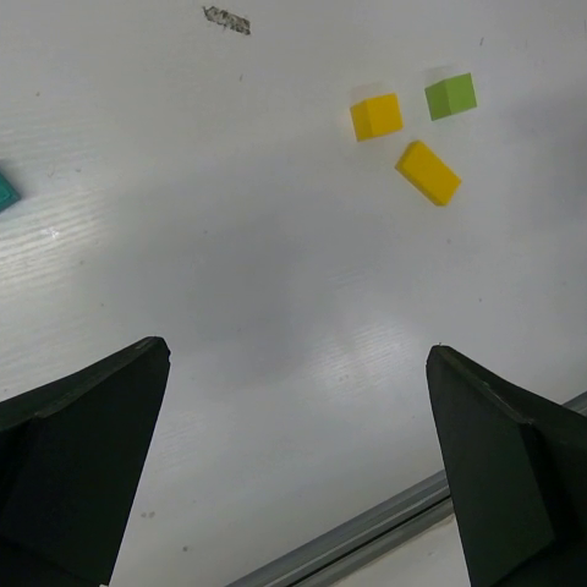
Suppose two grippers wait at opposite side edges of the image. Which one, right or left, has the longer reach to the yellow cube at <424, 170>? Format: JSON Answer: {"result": "left"}
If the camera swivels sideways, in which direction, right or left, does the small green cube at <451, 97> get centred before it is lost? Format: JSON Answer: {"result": "right"}
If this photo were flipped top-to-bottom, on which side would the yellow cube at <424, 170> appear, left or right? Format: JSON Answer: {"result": "right"}
